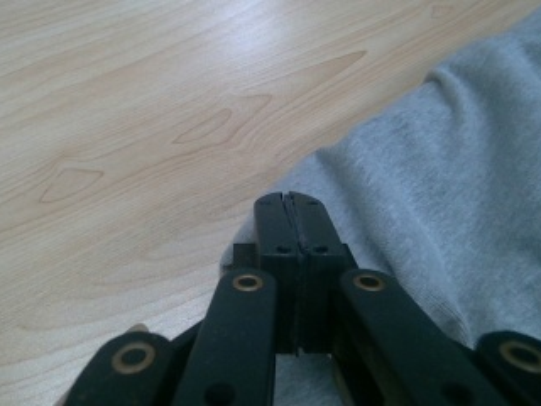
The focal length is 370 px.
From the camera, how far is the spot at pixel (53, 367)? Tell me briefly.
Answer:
Approximately 13.4 cm.
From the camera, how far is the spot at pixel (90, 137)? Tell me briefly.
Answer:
Approximately 18.4 cm.
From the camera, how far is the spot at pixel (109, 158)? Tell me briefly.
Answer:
Approximately 17.9 cm.
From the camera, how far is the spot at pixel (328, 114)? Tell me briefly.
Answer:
Approximately 20.6 cm.
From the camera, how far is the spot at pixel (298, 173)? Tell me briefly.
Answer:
Approximately 17.7 cm.
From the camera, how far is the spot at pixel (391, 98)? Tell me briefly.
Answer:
Approximately 21.6 cm.
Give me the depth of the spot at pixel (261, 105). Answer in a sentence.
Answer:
It's roughly 20.4 cm from the lens.
